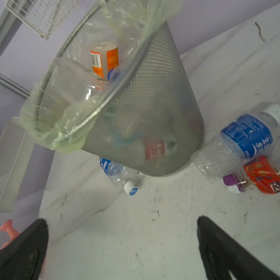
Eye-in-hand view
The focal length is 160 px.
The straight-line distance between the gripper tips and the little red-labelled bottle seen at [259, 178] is 26 cm.
